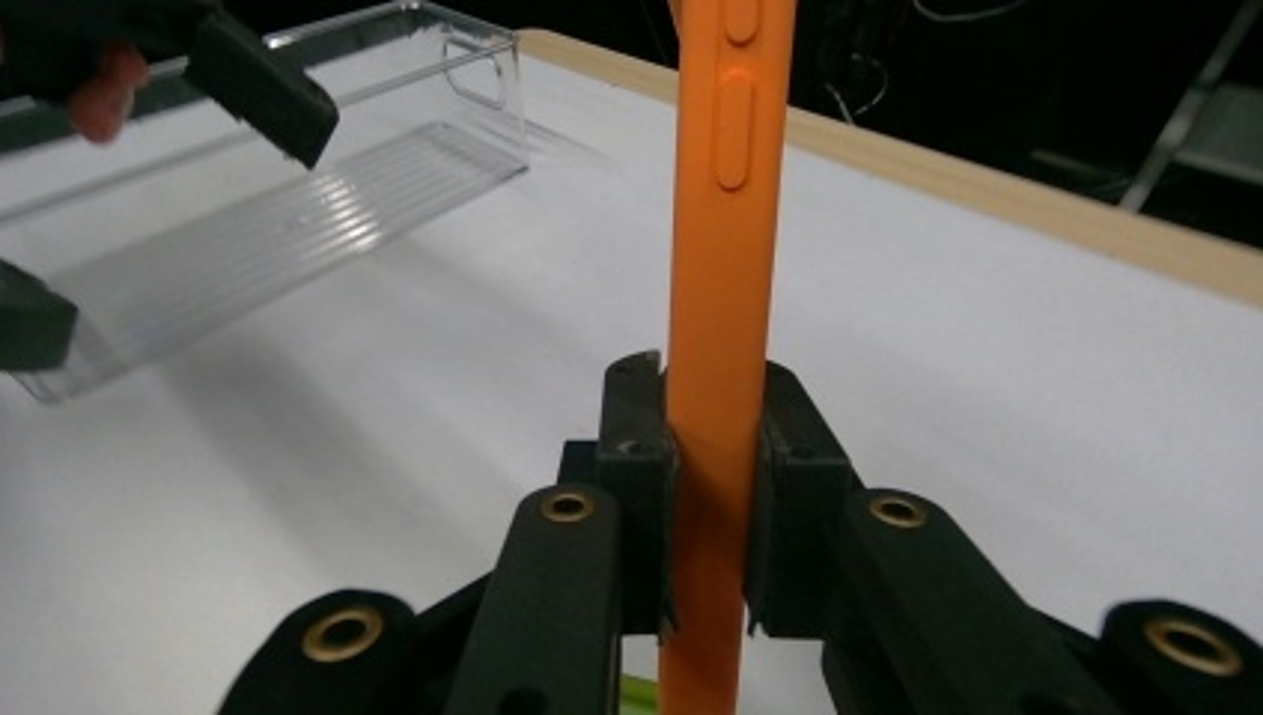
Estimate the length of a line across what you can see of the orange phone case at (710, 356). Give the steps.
Physical size ≈ 1.1 cm
Edges: (669, 356), (764, 358)
Size in pixels = √((764 - 669)² + (358 - 356)²) = 95 px
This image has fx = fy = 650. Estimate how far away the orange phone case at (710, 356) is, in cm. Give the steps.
Distance from the camera = focal length × physical size / size in pixels = 650 × 1.1 / 95 = 7.5 cm
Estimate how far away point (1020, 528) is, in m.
0.21
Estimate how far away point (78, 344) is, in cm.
27.1
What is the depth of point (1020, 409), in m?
0.24
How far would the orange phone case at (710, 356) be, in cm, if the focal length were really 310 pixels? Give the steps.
Distance from the camera = focal length × physical size / size in pixels = 310 × 1.1 / 95 = 3.6 cm
